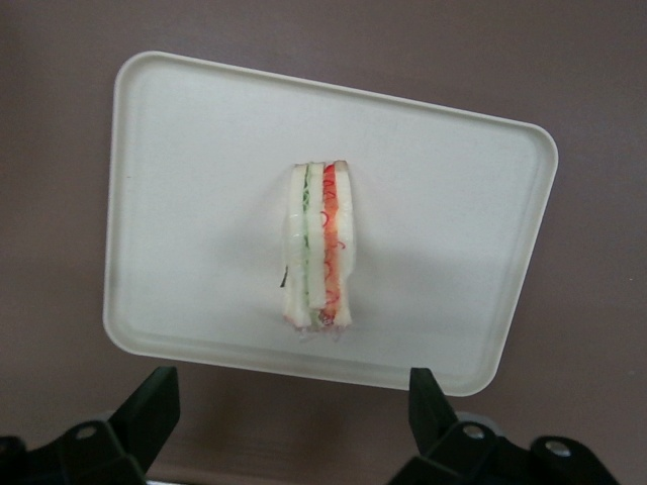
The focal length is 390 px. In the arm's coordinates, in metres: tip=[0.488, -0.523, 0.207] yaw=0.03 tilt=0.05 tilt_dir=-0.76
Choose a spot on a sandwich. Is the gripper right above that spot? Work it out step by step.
Sandwich: at (321, 246)
Spot straight below the gripper: (302, 271)
Error right in the picture ≈ 0.016 m
Error up in the picture ≈ 0.023 m
Picture right, in the arm's axes = (cos(yaw), sin(yaw)) = (cos(0.03), sin(0.03)) = (1.000, 0.030)
Picture up, in the arm's axes = (-sin(yaw), cos(yaw)) = (-0.030, 1.000)
Move = error right × picture right + error up × picture up = 0.016 × (1.000, 0.030) + 0.023 × (-0.030, 1.000) = (0.015, 0.023) m
Goal = tip + move = (0.488, -0.523) + (0.015, 0.023) = (0.503, -0.500) m
Distance to move = √(0.015² + 0.023²) = 0.027 m
Lined up (within 0.02 m)? 0.027 ≥ 0.02, so no
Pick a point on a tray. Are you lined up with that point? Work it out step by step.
Tray: at (182, 152)
Spot straight below the gripper: (302, 271)
Error right in the picture ≈ -0.101 m
Error up in the picture ≈ 0.098 m
Picture right, in the arm's axes = (cos(yaw), sin(yaw)) = (cos(0.03), sin(0.03)) = (1.000, 0.030)
Picture up, in the arm's axes = (-sin(yaw), cos(yaw)) = (-0.030, 1.000)
Move = error right × picture right + error up × picture up = -0.101 × (1.000, 0.030) + 0.098 × (-0.030, 1.000) = (-0.104, 0.095) m
Goal = tip + move = (0.488, -0.523) + (-0.104, 0.095) = (0.384, -0.428) m
Distance to move = √((-0.104)² + 0.095²) = 0.141 m
Lined up (within 0.02 m)? 0.141 ≥ 0.02, so no
